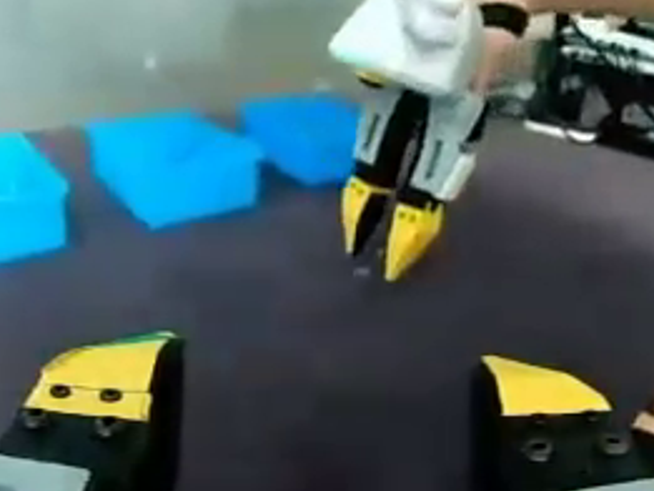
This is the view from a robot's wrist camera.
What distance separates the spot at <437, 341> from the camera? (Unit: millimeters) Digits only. 325
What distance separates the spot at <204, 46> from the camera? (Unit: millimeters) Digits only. 745
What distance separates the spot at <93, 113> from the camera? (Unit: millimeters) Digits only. 687
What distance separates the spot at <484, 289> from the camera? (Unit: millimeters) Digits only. 379
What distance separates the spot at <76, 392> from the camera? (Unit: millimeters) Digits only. 87
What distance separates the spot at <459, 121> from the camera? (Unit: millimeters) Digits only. 318
